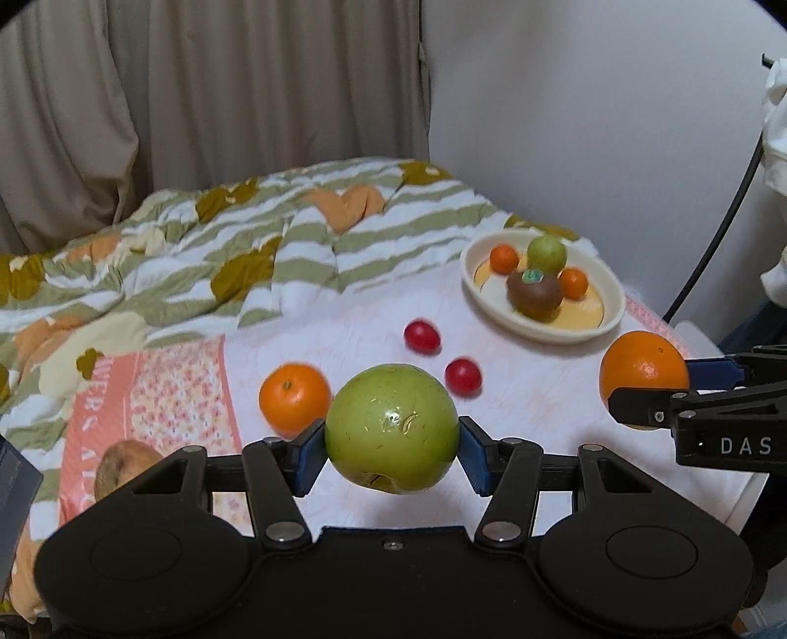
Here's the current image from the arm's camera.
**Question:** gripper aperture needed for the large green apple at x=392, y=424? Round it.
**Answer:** approx. 5 centimeters

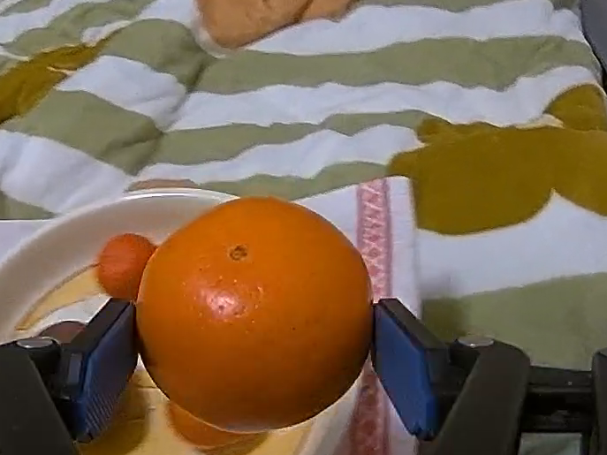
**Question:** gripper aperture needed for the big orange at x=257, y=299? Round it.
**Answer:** approx. 5 centimeters

